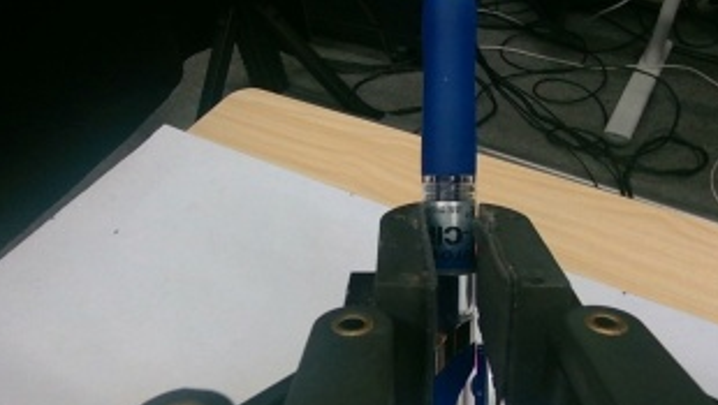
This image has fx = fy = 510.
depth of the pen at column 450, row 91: 84 mm
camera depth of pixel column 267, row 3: 1376 mm
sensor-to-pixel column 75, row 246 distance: 383 mm
